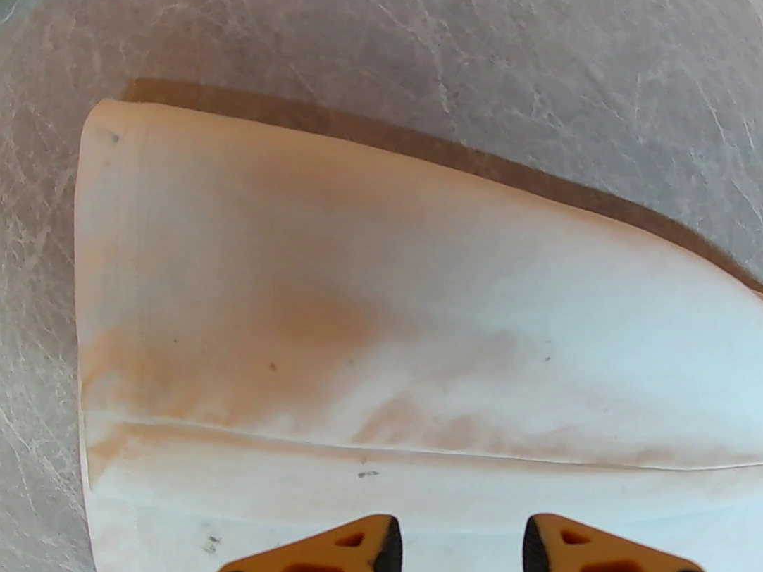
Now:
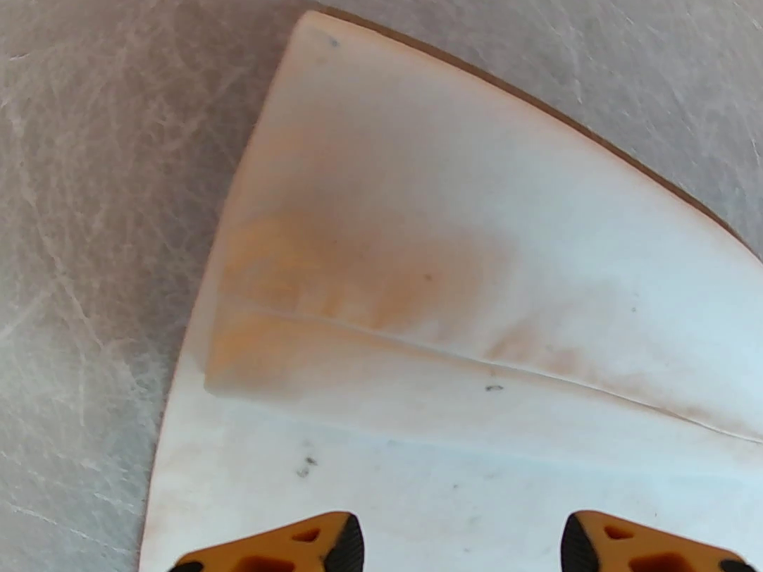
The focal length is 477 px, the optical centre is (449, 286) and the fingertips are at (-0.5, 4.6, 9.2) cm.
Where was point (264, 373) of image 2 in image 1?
[137, 474]
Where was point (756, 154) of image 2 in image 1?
[719, 127]
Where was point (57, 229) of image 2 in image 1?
out of view
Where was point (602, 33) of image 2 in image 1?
[475, 14]
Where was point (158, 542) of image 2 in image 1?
out of view
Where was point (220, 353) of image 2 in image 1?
[94, 460]
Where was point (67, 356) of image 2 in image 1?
[7, 455]
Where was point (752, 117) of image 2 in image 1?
[710, 80]
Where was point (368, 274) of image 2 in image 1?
[212, 370]
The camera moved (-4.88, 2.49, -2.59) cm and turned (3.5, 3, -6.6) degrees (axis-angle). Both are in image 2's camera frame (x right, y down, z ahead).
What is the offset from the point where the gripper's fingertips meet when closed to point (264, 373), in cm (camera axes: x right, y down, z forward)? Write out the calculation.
Same point in image 1: (137, 474)
Lens distortion: too large to triangulate
Estimated depth ≈ 13.1 cm
Right of the camera ≈ -5.5 cm
Down from the camera ≈ 2.6 cm
Offset = (right, down, depth) - fingertips = (-5.5, 2.6, 13.1) - (-0.5, 4.6, 9.2) = (-5.0, -2.0, 3.9) cm
Between the fingers? no
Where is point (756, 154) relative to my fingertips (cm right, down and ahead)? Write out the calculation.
Same point in image 1: (719, 127)
Lens distortion: too large to triangulate
Estimated depth ≈ 19.2 cm
Right of the camera ≈ 15.5 cm
Down from the camera ≈ -6.7 cm
Offset = (right, down, depth) - fingertips = (15.5, -6.7, 19.2) - (-0.5, 4.6, 9.2) = (16.0, -11.3, 10.0) cm
Between the fingers? no
